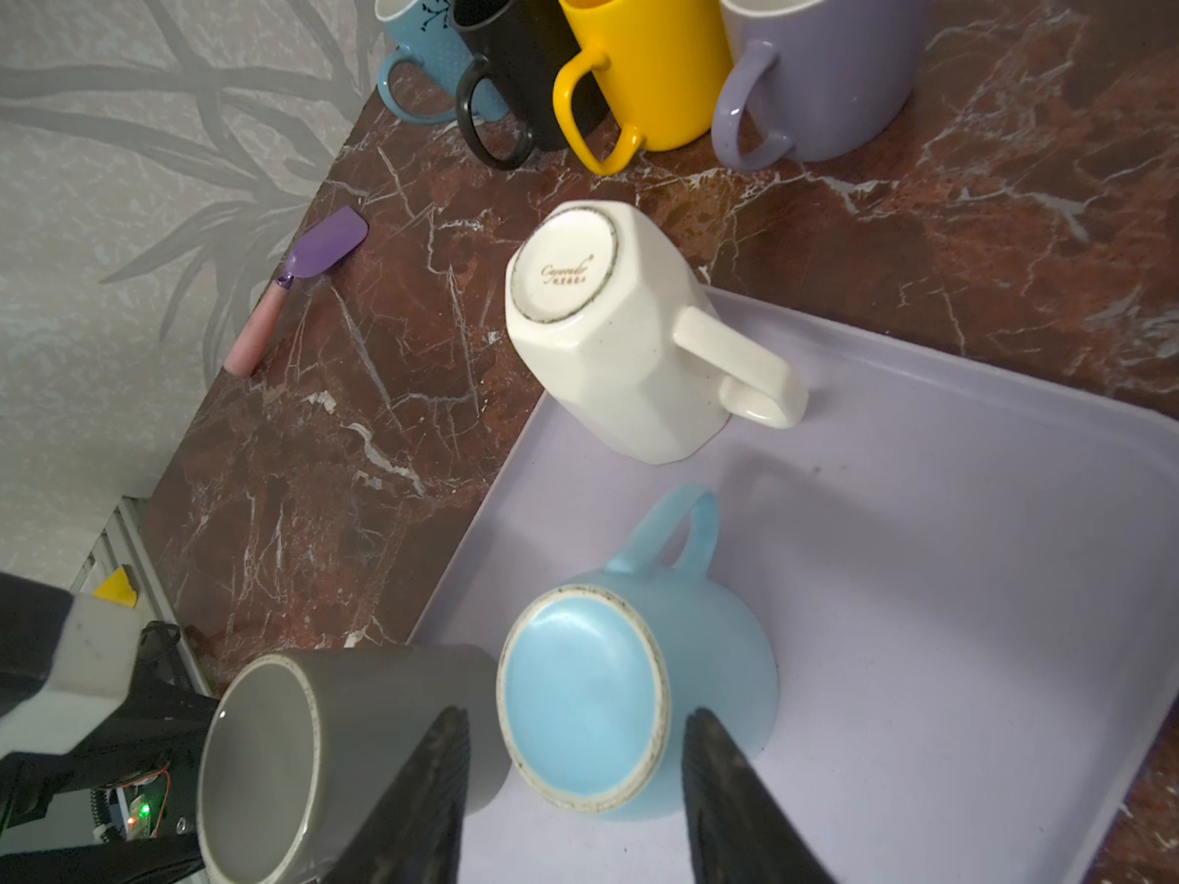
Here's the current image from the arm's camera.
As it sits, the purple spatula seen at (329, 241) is 2.7 cm tall.
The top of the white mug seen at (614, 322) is 11.5 cm above the table.
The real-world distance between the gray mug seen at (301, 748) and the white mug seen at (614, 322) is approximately 18.4 cm.
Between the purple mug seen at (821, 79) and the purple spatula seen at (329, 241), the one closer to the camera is the purple mug.
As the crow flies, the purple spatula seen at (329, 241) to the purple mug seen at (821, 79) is 44.5 cm.
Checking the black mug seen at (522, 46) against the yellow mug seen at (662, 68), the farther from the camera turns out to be the black mug.
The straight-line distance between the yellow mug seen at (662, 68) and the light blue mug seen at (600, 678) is 28.6 cm.
